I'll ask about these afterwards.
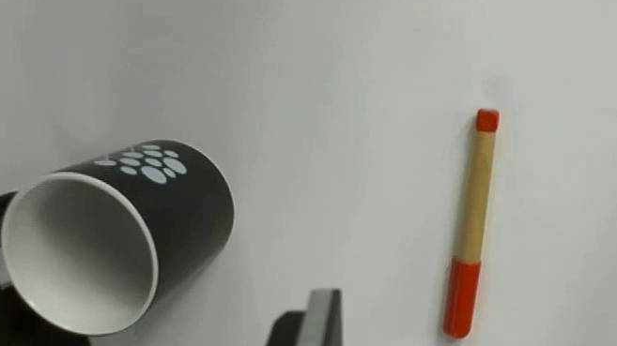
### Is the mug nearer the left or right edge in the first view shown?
left

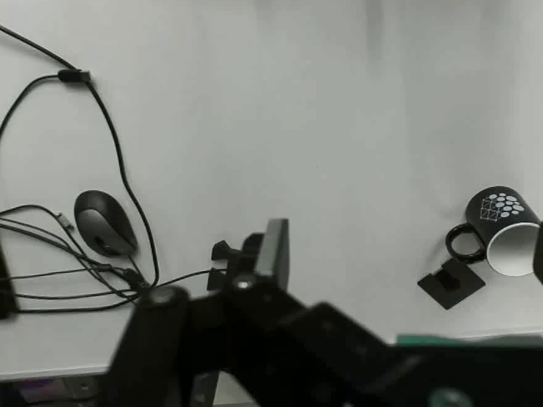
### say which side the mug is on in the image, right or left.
right

